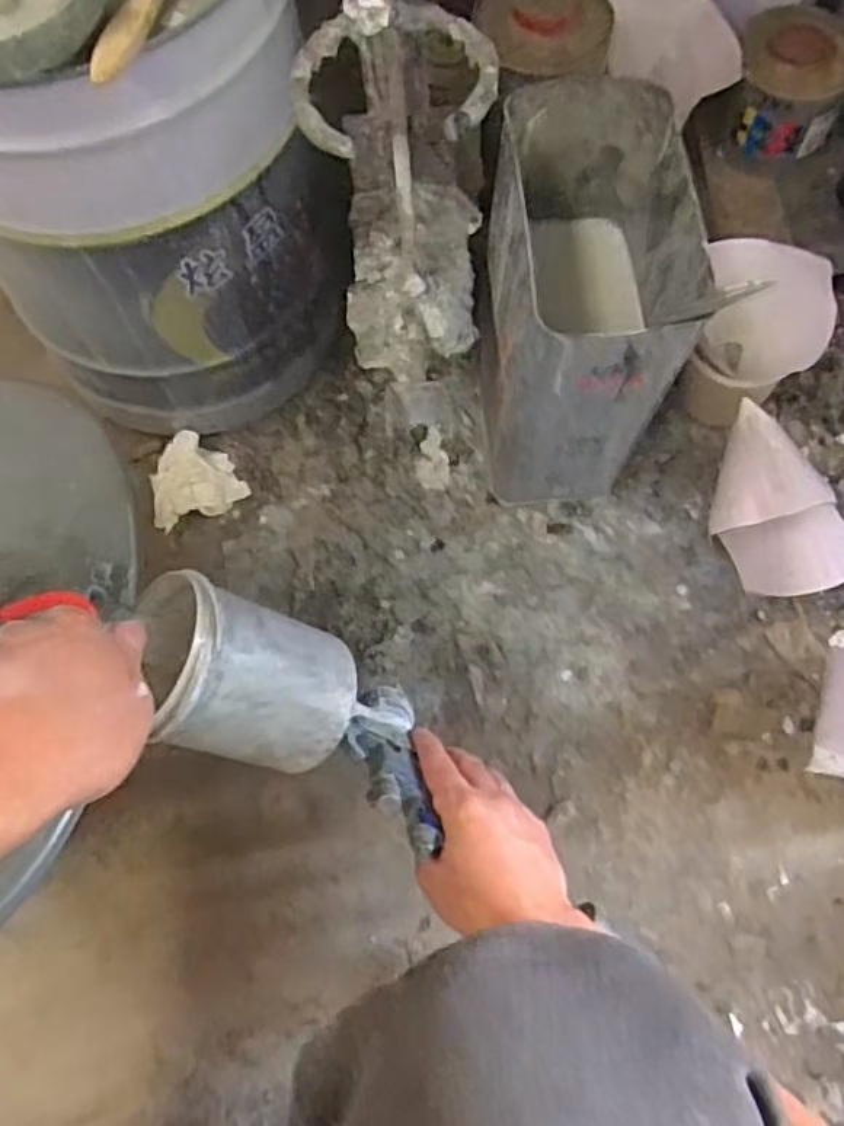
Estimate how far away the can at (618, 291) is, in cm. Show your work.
Endpoints: (597, 77), (597, 497)
True size ≈ 30.6 cm
Apparent size = 497 - 77 = 420 px
Focal length ≈ 830 px
Depth = focal length × true size / apparent size = 830 × 30.6 / 420 = 60.5 cm
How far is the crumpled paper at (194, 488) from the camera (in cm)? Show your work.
Endpoints: (175, 434), (175, 527)
True size ≈ 7.8 cm
Apparent size = 527 - 434 = 93 px
Depth = focal length × true size / apparent size = 830 × 7.8 / 93 = 69.6 cm
